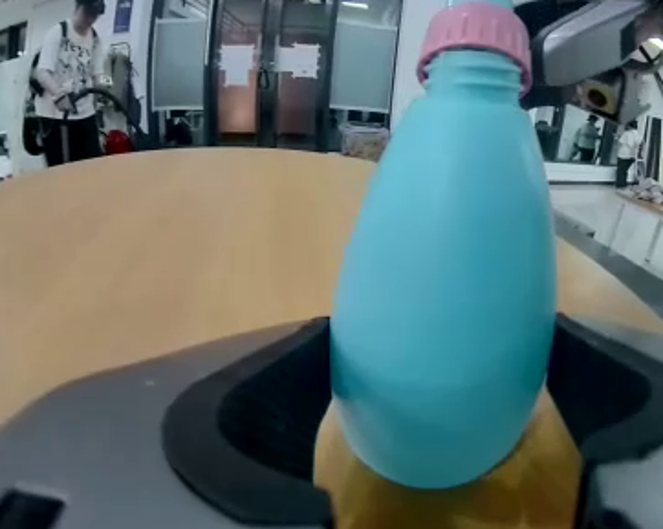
What depth would a depth sensor at the camera report for point 616,301? 16 cm.
Need the camera-distance difference: point 202,158 minus point 636,319. 46 cm.
Could you work out the distance between point 629,301 and point 220,308? 33 cm.
the depth at point 220,308? 21 cm.
